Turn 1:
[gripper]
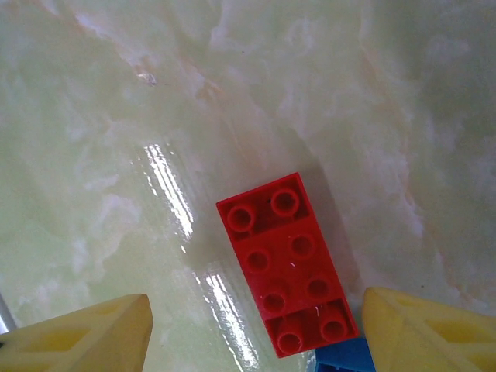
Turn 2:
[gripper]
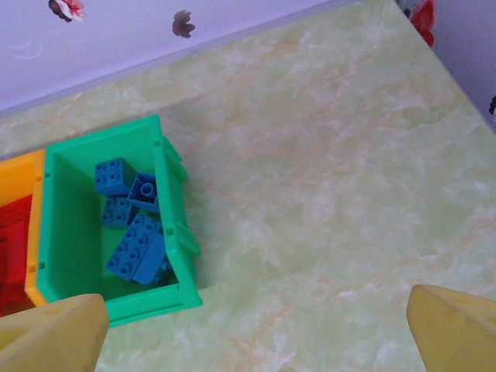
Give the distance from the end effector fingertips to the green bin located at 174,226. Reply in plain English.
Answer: Distance from the claw tips to the green bin located at 174,226 is estimated at 16.8 cm.
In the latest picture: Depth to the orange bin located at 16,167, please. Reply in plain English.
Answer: The estimated depth of the orange bin located at 16,167 from the camera is 30.4 cm.
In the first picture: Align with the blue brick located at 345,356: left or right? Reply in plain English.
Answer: The blue brick located at 345,356 is positioned to the gripper's right.
